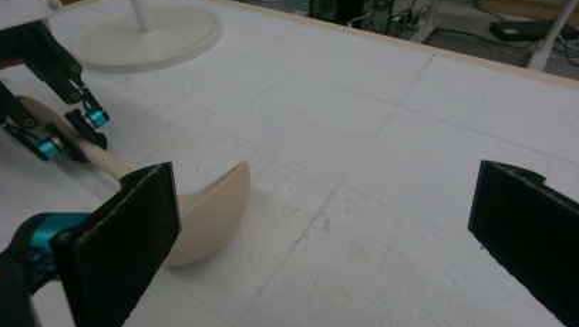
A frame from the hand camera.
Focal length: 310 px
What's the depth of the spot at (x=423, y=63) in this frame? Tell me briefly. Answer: Seen from the camera, the spot at (x=423, y=63) lies at a depth of 37.6 centimetres.
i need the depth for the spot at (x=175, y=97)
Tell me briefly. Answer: The distance from the camera to the spot at (x=175, y=97) is 33.9 centimetres.
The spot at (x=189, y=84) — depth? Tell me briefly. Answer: The spot at (x=189, y=84) sits 35.6 centimetres from the camera.
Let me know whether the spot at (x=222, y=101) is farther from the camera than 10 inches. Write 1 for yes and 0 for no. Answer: 1
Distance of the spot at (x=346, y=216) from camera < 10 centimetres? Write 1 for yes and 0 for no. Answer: 0
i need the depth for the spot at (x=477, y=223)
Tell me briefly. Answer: The distance from the camera to the spot at (x=477, y=223) is 8.8 centimetres.
